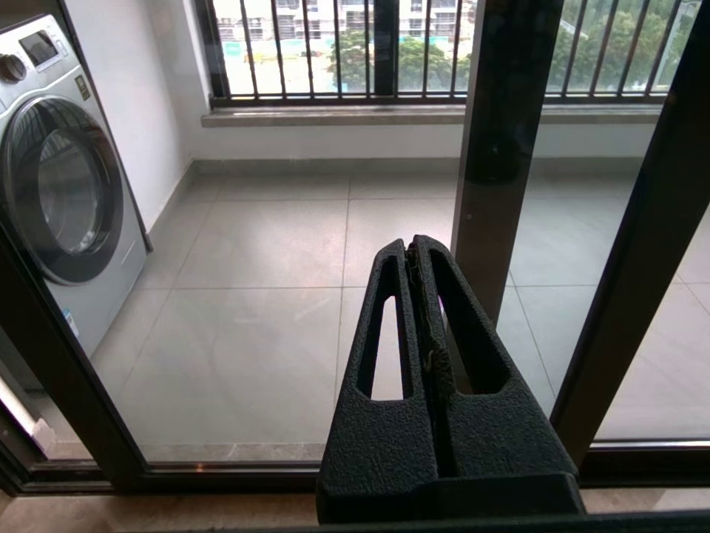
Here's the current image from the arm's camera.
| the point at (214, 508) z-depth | 104.6 centimeters |
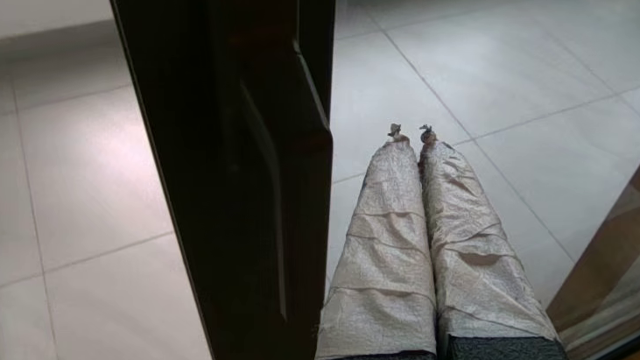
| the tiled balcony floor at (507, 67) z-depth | 195.4 centimeters |
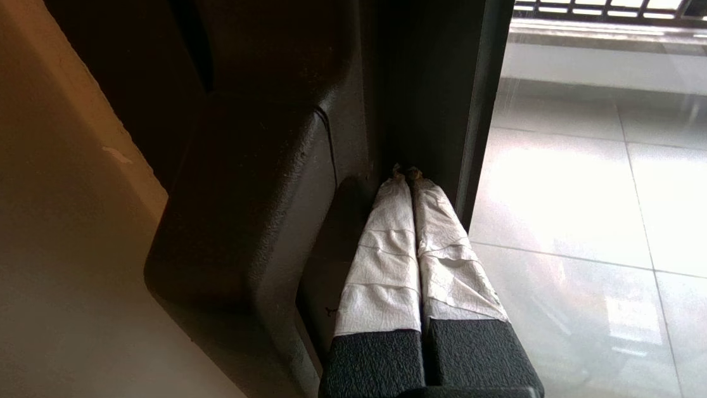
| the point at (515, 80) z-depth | 181.4 centimeters |
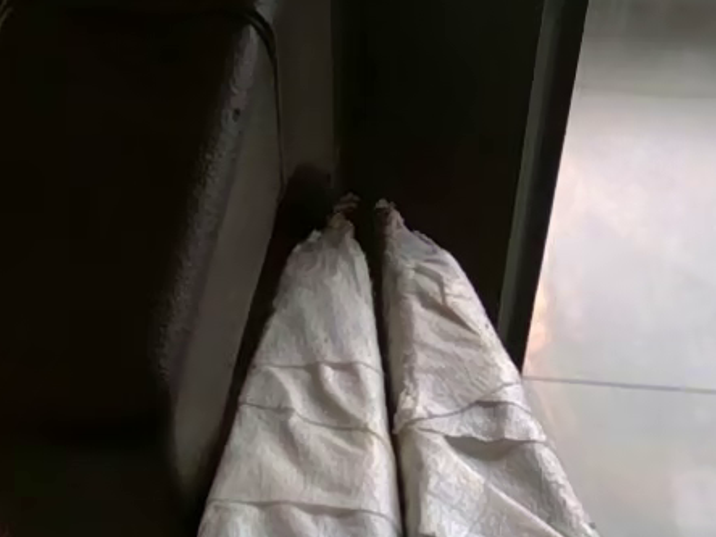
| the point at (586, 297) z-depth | 147.6 centimeters |
